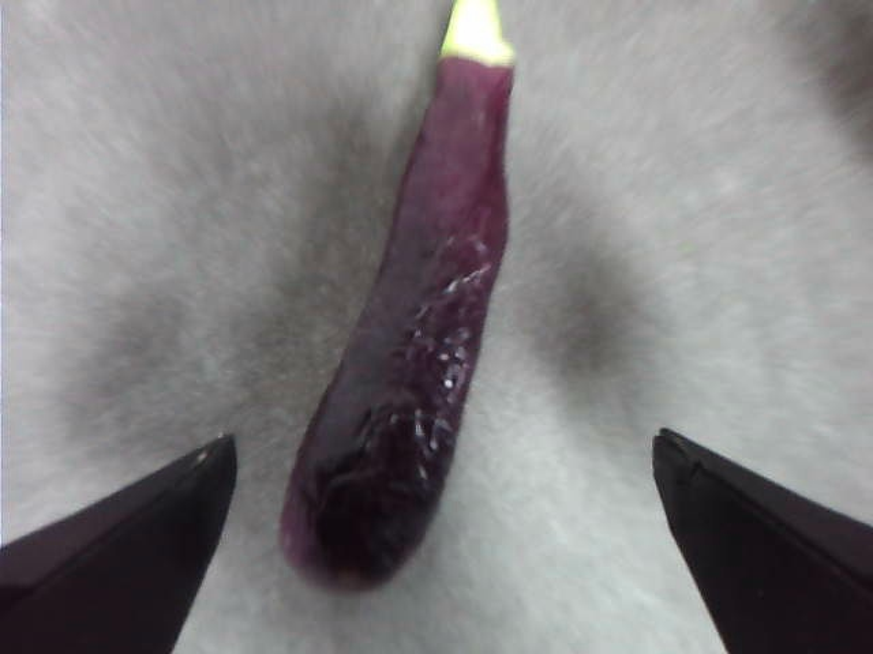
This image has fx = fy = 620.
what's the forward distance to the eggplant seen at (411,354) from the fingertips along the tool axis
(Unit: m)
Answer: 0.040
